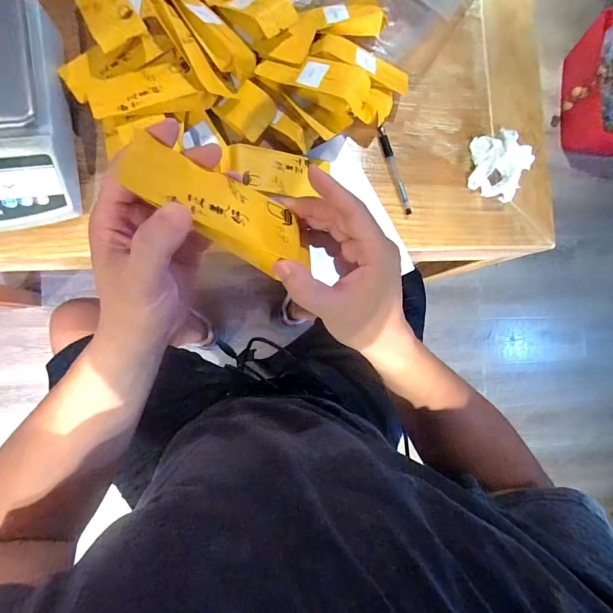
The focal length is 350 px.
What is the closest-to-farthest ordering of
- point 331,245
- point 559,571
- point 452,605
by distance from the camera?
point 452,605
point 559,571
point 331,245

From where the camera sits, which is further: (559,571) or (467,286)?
(467,286)

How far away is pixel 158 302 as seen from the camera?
0.231 meters

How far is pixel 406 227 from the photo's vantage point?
19.42 inches

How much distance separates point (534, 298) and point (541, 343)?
0.192 metres

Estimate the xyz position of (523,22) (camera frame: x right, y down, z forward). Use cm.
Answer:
(32.1, -42.1, 52.2)

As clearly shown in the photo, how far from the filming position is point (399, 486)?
10.69 inches

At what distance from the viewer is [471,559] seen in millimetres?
202

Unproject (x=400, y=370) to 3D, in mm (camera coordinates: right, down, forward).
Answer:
(78, 53, 295)

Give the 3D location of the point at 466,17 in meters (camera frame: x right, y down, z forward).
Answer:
(0.240, -0.434, 0.528)

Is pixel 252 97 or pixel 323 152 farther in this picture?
pixel 323 152

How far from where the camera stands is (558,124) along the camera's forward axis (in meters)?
1.471

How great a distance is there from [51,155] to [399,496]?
0.474 m

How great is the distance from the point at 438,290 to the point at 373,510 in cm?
118.3

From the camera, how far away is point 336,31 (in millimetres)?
462

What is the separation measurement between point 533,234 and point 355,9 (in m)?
0.399

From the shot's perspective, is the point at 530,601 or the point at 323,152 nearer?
the point at 530,601

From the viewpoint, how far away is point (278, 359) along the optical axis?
573 mm

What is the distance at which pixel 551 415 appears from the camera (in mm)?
1502

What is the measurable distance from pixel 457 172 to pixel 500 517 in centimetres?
43.7

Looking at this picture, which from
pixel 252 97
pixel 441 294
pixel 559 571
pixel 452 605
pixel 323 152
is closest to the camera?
pixel 452 605

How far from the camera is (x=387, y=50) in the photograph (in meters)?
0.495

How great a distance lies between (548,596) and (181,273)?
1.027m
